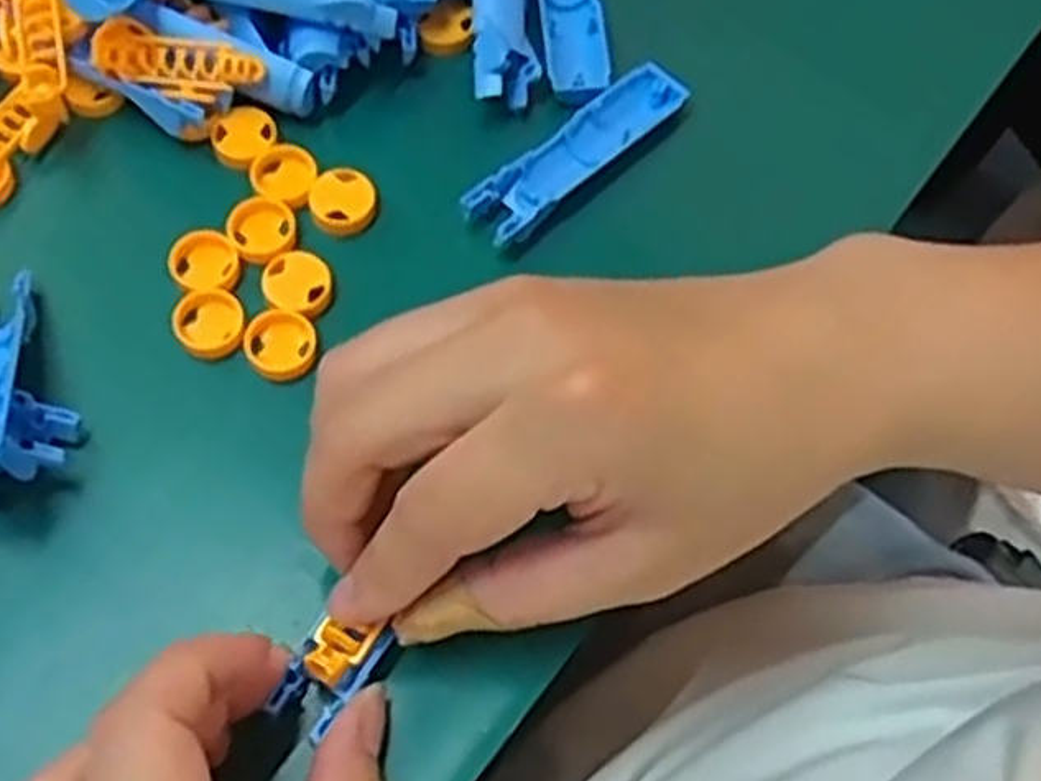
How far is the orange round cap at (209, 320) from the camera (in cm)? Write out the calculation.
Endpoints: (171, 325), (245, 325)
Actual span ≈ 2.1 cm
Apparent span = 245 - 171 = 74 px
Focal length ≈ 1170 px
Depth = focal length · actual span / apparent span = 1170 · 2.1 / 74 = 33.2 cm
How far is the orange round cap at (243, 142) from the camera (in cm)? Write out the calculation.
Endpoints: (209, 137), (277, 137)
Actual span ≈ 2.1 cm
Apparent span = 277 - 209 = 68 px
Depth = focal length · actual span / apparent span = 1170 · 2.1 / 68 = 36.1 cm
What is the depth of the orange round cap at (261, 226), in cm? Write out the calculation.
Endpoints: (225, 230), (298, 230)
Actual span ≈ 2.1 cm
Apparent span = 298 - 225 = 73 px
Depth = focal length · actual span / apparent span = 1170 · 2.1 / 73 = 33.7 cm
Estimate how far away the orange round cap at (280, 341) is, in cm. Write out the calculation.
Endpoints: (242, 345), (319, 345)
Actual span ≈ 2.1 cm
Apparent span = 319 - 242 = 77 px
Depth = focal length · actual span / apparent span = 1170 · 2.1 / 77 = 31.9 cm
